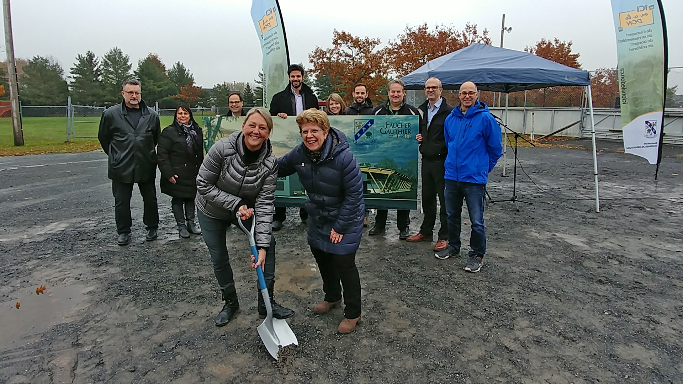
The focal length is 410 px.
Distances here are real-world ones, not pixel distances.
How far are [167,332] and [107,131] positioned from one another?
284 cm

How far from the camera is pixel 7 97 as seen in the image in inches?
1614

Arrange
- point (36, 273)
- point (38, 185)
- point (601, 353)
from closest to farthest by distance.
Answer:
1. point (601, 353)
2. point (36, 273)
3. point (38, 185)

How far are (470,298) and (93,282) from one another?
3508 mm

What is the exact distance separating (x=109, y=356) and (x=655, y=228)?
6.50 m

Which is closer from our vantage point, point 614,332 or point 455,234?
point 614,332

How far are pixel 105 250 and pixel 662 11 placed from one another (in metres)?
8.59

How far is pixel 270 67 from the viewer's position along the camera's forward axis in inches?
303

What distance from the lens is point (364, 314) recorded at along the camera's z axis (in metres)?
3.30

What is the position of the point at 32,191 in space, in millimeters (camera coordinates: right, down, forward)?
(-5925, -17, 7820)

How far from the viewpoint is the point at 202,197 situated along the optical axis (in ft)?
9.84

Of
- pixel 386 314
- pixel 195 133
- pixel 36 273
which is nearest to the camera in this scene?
pixel 386 314

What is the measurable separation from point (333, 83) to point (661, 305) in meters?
32.4

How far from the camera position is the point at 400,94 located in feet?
16.2

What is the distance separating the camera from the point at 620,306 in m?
3.40

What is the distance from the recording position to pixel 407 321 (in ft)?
10.4

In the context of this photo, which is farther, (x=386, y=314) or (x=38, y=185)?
(x=38, y=185)

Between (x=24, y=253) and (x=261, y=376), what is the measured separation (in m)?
3.75

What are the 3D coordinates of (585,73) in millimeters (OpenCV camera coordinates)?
(3713, -1801, 6203)

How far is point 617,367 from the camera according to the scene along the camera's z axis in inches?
102

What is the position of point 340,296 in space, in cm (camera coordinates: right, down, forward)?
(-1, 86, 337)

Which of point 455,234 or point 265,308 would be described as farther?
point 455,234

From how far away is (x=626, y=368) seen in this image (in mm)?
2580
